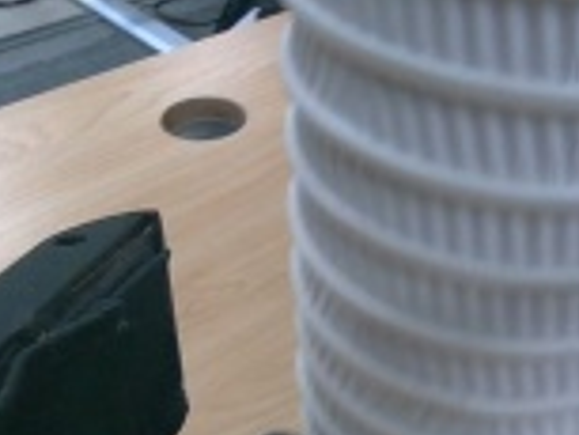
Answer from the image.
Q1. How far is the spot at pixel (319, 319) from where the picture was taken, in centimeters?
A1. approx. 14.8 cm

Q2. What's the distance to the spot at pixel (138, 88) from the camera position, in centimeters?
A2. approx. 54.1 cm

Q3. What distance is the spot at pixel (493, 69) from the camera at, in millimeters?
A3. approx. 101 mm

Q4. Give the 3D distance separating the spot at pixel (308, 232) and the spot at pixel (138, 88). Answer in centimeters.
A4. approx. 41.9 cm

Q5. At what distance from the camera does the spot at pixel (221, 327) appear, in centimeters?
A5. approx. 37.7 cm

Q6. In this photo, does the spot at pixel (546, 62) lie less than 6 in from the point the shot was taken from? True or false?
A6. true

